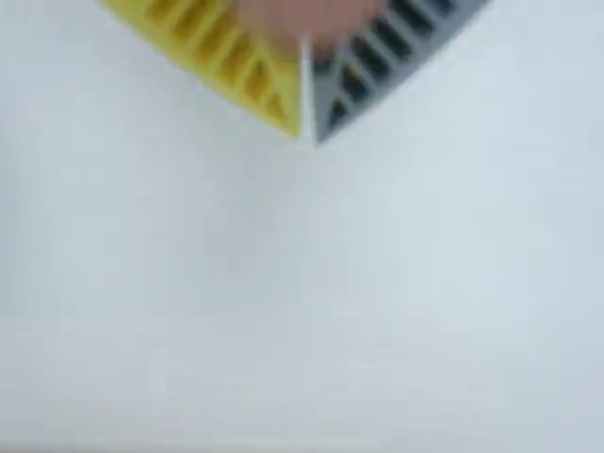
At what distance from the camera does pixel 331,392 appear in centimetres? Roughly is fine.
19 cm.
Depth of pixel 401,380 from the viewer in centimetres? Roughly is fine.
19 cm.
From this vantage point, how far off is pixel 218,397 in centimetres? Roughly is fine.
19 cm.
